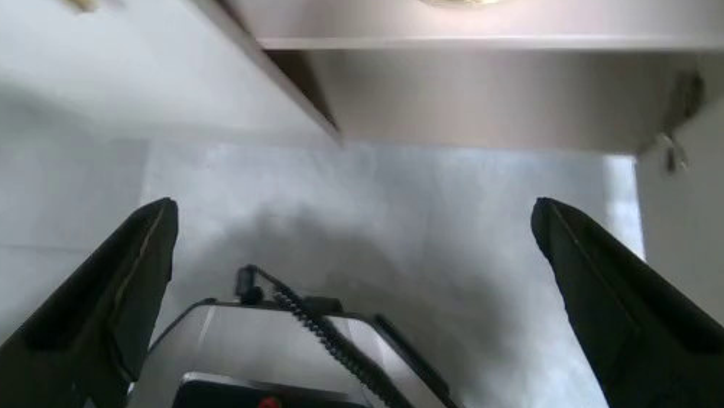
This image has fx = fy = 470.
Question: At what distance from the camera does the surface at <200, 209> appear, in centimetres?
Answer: Approximately 87.1 centimetres.

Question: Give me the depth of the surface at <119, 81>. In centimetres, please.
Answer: It's roughly 50.7 centimetres from the lens.

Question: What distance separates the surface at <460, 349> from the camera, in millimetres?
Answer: Depth: 746 millimetres.

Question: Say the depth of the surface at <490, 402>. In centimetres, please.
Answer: It's roughly 72.2 centimetres from the lens.

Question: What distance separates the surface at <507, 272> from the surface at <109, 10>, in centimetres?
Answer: My estimate is 62.4 centimetres.

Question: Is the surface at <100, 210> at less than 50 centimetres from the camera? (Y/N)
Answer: N

